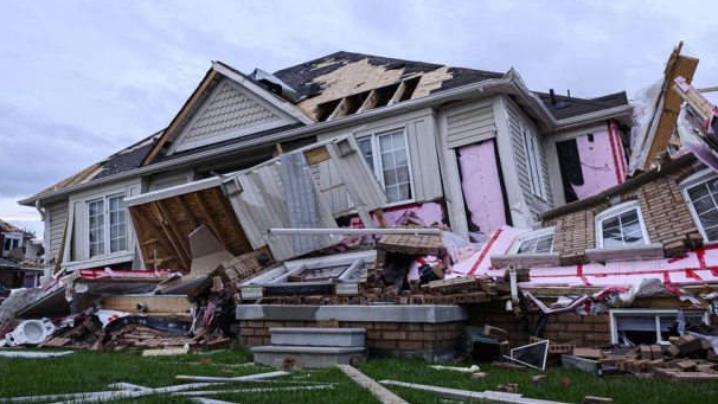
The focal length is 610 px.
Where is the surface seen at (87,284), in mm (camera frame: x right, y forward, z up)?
(-5551, 12314, -1692)

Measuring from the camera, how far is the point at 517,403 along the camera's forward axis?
4375 mm

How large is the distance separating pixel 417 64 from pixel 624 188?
7.39 m

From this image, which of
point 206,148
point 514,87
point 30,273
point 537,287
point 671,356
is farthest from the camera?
point 30,273

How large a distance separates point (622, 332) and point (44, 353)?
8.04 m

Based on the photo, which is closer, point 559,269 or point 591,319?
point 591,319

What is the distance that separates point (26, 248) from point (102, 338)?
51356 mm

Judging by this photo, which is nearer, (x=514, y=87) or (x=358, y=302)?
(x=358, y=302)

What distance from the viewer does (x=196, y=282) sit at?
12.0 m

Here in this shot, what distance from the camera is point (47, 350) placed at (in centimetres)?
1013

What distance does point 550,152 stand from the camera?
1559cm

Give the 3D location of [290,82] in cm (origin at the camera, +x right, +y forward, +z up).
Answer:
(-215, 1900, 377)

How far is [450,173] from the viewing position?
1291 cm

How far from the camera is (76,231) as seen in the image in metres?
18.1

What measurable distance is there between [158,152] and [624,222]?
41.2 ft

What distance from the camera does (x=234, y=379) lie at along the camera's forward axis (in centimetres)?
548

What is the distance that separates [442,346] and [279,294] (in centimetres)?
278

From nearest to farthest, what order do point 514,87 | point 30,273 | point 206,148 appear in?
point 514,87 < point 206,148 < point 30,273

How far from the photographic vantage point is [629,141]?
1611cm

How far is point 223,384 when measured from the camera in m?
5.37

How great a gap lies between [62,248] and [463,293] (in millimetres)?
15280

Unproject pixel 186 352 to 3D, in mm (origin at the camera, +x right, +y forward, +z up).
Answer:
(-2569, 9024, -2240)
